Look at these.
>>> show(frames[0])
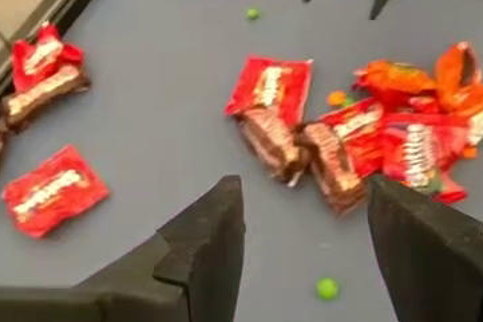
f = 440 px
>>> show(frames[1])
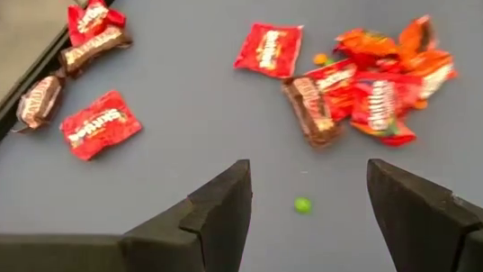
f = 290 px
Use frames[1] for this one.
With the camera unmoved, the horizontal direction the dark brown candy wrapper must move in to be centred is right.
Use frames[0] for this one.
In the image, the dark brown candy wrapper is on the right.
